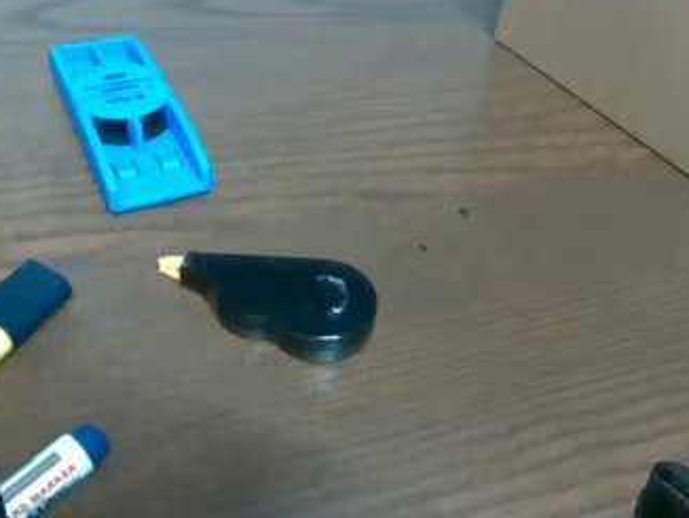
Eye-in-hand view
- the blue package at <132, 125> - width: 0.054 metres
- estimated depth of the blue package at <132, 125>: 0.349 metres
